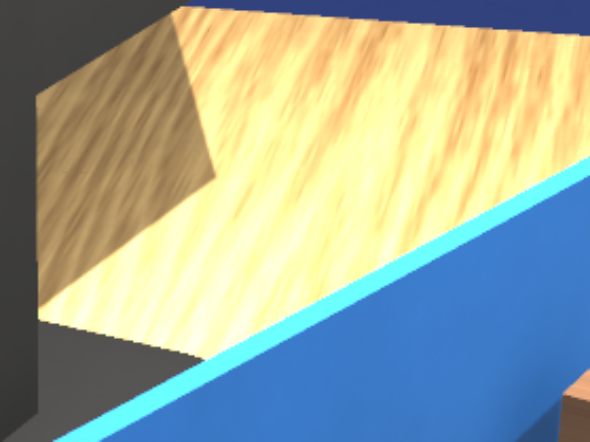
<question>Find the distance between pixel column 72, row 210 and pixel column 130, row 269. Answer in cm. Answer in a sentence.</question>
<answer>Going straight from pixel column 72, row 210 to pixel column 130, row 269 covers 7.8 centimetres.</answer>
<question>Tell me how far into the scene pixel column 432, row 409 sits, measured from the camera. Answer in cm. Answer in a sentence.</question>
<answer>The depth of pixel column 432, row 409 is 102.5 centimetres.</answer>
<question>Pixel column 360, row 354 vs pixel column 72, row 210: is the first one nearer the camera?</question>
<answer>Yes.</answer>
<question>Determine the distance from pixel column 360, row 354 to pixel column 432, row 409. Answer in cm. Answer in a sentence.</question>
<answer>The actual distance between pixel column 360, row 354 and pixel column 432, row 409 is close to 6.5 centimetres.</answer>
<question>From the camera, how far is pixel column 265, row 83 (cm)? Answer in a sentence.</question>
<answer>The camera is separated from pixel column 265, row 83 by 152.5 centimetres.</answer>
